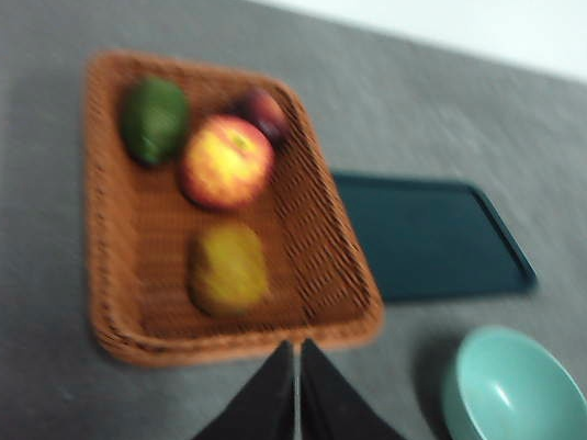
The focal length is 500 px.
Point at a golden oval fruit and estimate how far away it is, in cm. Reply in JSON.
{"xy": [229, 269], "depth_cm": 34.0}
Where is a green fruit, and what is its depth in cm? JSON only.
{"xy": [155, 120], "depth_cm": 39.8}
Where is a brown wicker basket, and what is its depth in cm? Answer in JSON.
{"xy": [115, 302], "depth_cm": 28.8}
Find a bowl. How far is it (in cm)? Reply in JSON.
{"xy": [520, 409], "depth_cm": 42.3}
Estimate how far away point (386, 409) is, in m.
0.39
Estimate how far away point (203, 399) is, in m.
0.34
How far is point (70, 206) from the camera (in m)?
0.39
